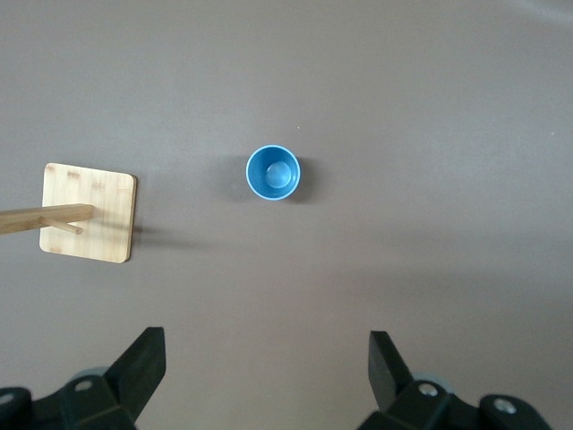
Q: Please tell me the depth of the spot at pixel 324,96 as seen from the camera.
Options: 102.1 centimetres | 34.6 centimetres | 59.5 centimetres
A: 59.5 centimetres
Q: I need to know: is the spot at pixel 517,194 over 30 centimetres from the camera?
Options: No | Yes
A: Yes
Q: From this vantage point, how far off is the spot at pixel 128,39?
Options: 59.4 centimetres | 32.3 centimetres
A: 59.4 centimetres
